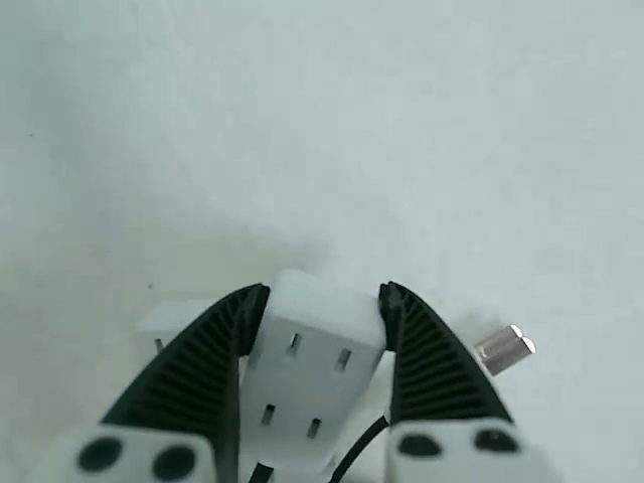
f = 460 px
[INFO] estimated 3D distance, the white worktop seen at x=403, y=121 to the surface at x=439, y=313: 73 mm
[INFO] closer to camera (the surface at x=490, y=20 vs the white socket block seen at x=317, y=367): the white socket block seen at x=317, y=367
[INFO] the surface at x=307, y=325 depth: 114 mm
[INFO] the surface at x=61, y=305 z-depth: 191 mm
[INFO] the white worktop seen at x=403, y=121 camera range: 162 mm
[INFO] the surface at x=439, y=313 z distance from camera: 173 mm
